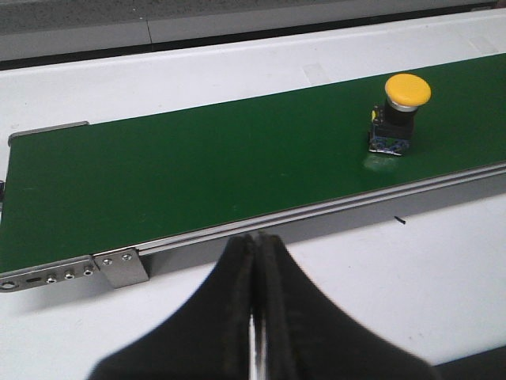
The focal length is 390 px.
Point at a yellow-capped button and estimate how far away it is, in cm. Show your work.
Location: (408, 90)
Edges: (386, 90), (430, 90)
Size in the image = 430 - 386 = 44 px
True size ~ 3.7 cm
Distance = focal length * true size / size in the image = 390 * 3.7 / 44 = 32.8 cm
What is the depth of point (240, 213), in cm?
34.5
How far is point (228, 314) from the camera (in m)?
0.07
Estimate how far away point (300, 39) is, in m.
0.61
